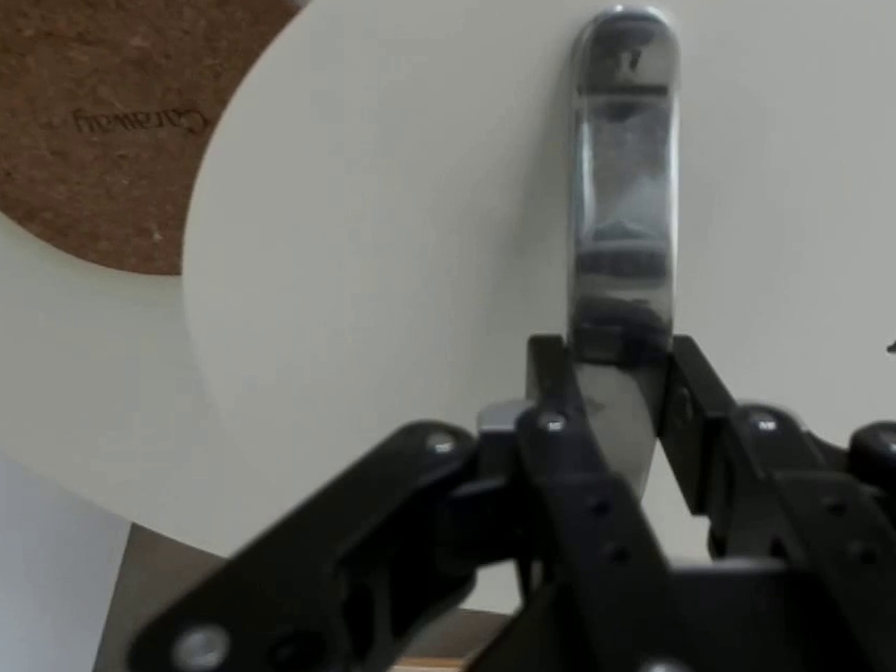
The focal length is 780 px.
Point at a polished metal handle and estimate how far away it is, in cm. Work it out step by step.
Position in the image: (624, 188)
Edges: (571, 247), (675, 250)
Size in the image = sqrt((675 - 571)^2 + (250 - 247)^2) = 104 px
Actual size: about 2.2 cm
Distance = focal length * actual size / size in the image = 780 * 2.2 / 104 = 16.5 cm
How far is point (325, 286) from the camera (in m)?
0.20
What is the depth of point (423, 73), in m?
0.17
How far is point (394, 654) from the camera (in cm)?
10.8
